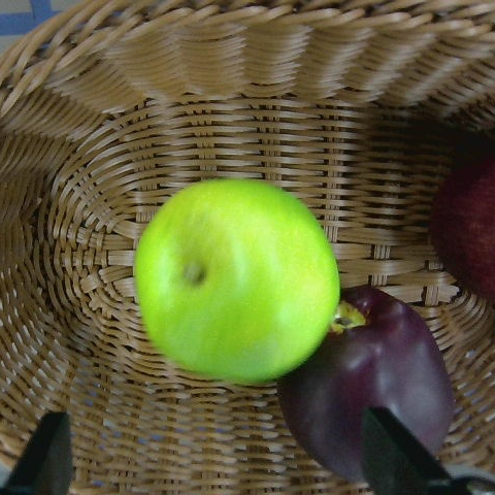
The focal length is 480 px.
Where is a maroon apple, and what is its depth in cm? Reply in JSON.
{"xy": [377, 358], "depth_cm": 20.1}
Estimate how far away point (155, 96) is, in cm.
22.4
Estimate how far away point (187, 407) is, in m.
0.268
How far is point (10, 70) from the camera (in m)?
0.170
